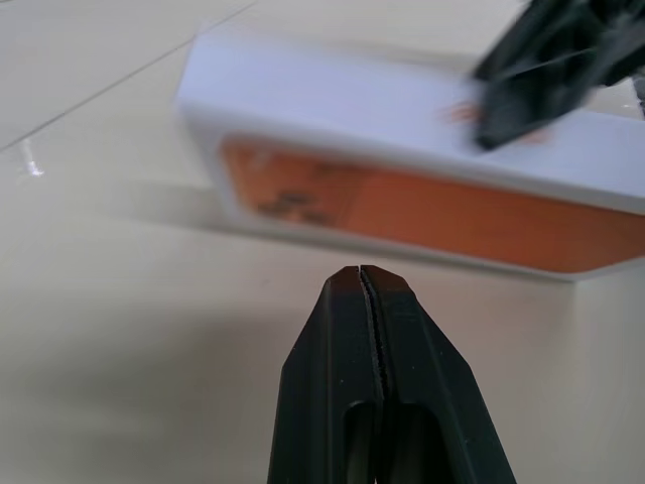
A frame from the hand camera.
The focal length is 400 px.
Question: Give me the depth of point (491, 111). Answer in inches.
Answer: 4.3in

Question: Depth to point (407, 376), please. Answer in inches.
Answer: 2.4in

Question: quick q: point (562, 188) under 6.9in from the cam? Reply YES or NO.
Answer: YES

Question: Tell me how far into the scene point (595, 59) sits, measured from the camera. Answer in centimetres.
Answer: 10.7cm

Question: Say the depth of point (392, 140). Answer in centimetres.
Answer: 11.3cm

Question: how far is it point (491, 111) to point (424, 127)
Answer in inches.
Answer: 0.7in

